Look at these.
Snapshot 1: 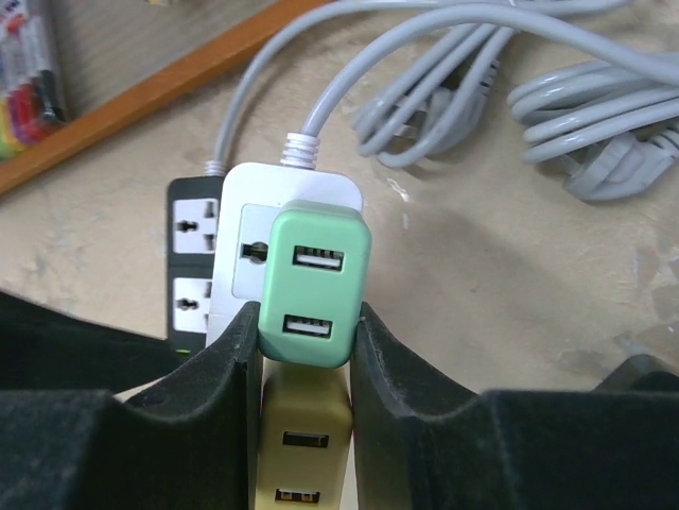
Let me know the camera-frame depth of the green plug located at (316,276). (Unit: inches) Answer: 4.5 inches
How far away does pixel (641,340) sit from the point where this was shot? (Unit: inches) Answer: 8.9 inches
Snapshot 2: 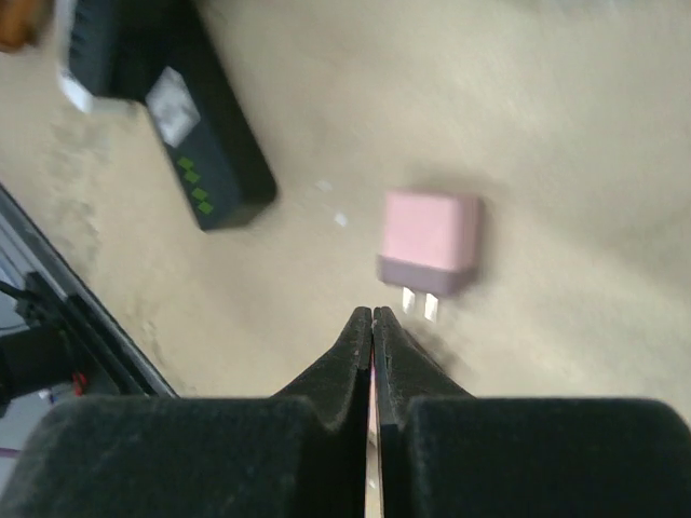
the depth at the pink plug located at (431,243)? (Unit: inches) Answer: 8.2 inches
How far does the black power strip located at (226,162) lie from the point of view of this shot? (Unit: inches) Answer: 10.8 inches
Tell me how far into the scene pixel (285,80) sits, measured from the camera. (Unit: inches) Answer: 10.9 inches
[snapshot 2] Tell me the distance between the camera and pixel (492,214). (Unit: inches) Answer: 8.4 inches
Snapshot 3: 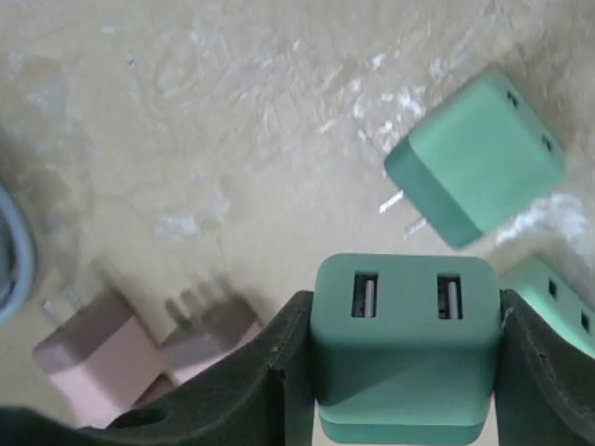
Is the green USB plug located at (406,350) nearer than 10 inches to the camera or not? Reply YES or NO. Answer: YES
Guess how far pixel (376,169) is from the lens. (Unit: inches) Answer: 8.8 inches
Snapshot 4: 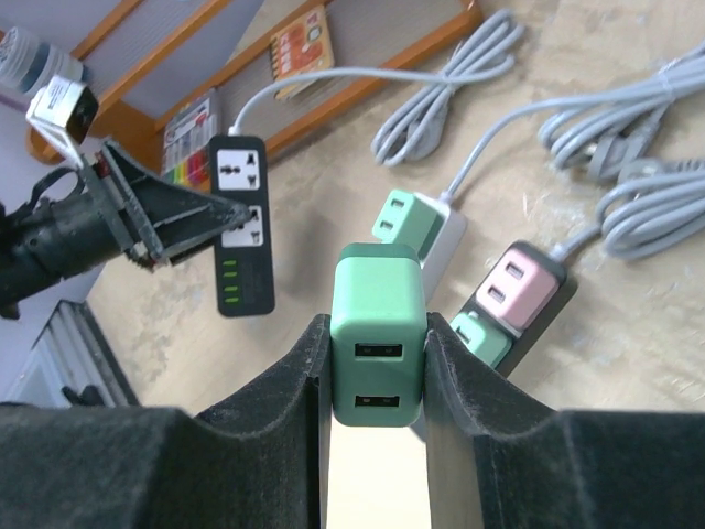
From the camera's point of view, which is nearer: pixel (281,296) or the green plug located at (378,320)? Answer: the green plug located at (378,320)
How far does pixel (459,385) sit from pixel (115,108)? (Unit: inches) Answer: 28.4 inches
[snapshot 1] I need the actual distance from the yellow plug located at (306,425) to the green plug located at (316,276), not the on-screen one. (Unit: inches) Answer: 1.5 inches
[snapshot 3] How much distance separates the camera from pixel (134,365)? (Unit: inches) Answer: 12.0 inches
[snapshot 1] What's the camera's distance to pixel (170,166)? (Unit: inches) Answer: 12.9 inches
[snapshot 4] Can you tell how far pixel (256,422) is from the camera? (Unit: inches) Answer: 2.7 inches
